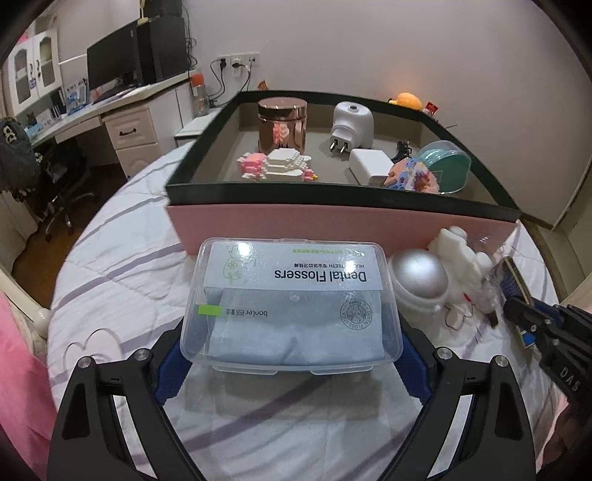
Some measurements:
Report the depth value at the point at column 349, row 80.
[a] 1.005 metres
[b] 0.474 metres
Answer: [a]
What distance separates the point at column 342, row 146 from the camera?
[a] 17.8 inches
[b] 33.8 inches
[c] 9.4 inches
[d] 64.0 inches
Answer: [c]
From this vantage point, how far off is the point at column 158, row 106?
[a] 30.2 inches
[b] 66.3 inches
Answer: [a]
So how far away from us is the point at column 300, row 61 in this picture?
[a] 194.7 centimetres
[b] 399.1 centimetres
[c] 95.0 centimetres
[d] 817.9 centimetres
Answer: [c]
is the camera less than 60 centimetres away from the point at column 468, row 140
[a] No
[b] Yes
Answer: [a]
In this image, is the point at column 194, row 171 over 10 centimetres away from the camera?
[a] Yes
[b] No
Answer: [a]
